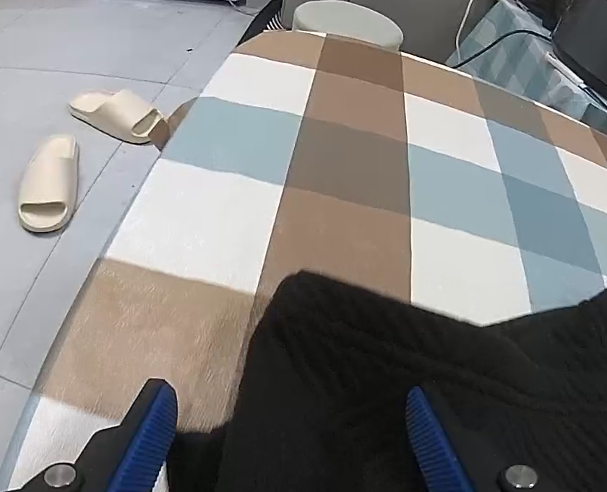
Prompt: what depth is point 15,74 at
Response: 117.7 centimeters.

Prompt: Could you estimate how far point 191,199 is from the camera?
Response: 23.4 centimeters.

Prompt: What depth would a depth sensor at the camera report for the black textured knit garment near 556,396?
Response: 18.0 centimeters.

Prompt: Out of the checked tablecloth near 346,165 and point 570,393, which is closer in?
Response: Point 570,393.

